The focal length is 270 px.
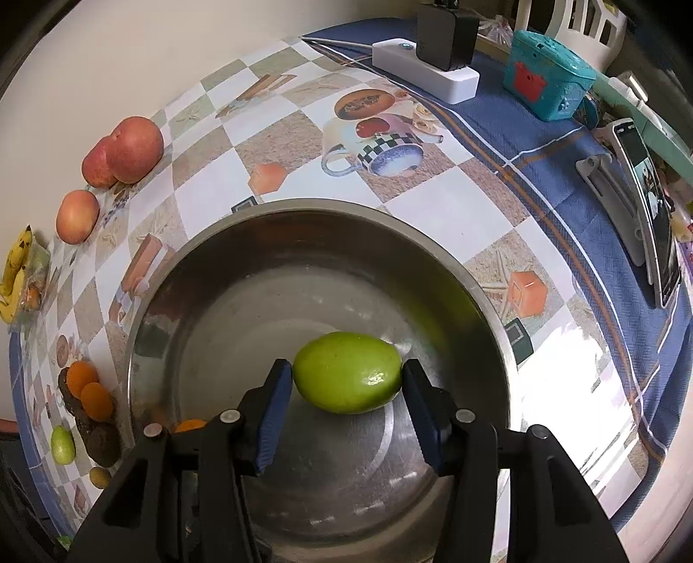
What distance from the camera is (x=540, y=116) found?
0.178m

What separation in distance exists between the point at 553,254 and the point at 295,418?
19.4 centimetres

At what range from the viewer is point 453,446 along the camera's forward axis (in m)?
0.063

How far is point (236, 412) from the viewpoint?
0.238 ft

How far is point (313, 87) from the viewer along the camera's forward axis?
209 mm

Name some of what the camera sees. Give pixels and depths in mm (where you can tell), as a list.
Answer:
- green mango (348, 378): 103 mm
- stand (613, 206)

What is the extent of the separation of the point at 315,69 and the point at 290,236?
243 mm

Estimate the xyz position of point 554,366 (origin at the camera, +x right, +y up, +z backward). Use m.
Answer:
(0.127, -0.050, -0.120)

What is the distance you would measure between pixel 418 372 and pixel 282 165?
0.554 feet

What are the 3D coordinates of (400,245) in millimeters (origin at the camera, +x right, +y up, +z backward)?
(27, 18, -129)

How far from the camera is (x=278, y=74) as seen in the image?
24.7 cm

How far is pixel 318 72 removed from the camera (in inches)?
9.30

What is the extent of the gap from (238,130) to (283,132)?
50 mm

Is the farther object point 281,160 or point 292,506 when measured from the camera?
point 281,160

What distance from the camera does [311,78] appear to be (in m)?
0.230

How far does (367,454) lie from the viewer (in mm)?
125

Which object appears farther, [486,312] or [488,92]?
[488,92]

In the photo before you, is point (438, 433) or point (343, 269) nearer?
point (438, 433)
